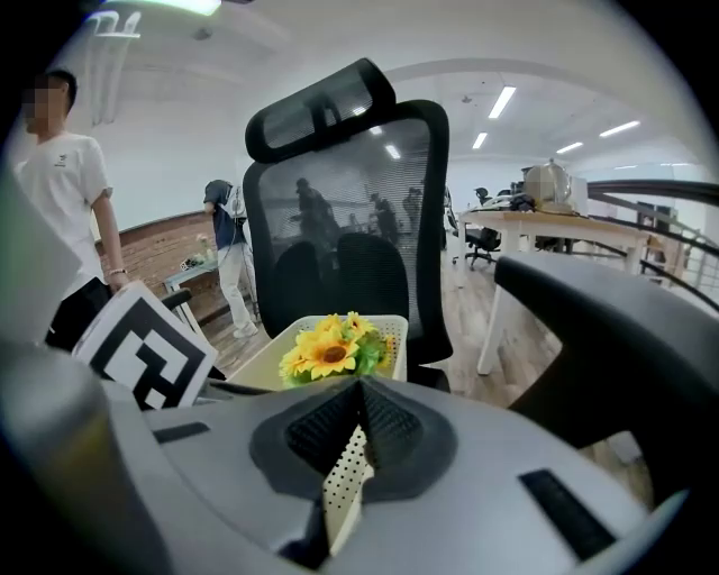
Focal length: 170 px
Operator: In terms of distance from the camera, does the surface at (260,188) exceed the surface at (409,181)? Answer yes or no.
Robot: Yes
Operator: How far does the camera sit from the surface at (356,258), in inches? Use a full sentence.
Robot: From where the picture was taken, the surface at (356,258) is about 13.1 in away.
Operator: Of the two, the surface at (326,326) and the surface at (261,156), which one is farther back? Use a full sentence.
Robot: Of the surface at (326,326) and the surface at (261,156), the one farther from the camera is the surface at (261,156).
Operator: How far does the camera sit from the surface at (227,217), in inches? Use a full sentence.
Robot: The surface at (227,217) appears at a camera distance of 47.0 in.
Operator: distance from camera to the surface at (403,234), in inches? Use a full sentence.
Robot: The distance from the camera to the surface at (403,234) is 11.7 in.
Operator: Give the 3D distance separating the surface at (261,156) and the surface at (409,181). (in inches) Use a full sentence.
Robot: Going straight from the surface at (261,156) to the surface at (409,181) covers 14.6 in.
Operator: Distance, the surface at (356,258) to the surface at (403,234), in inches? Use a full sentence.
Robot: The actual distance between the surface at (356,258) and the surface at (403,234) is close to 4.0 in.
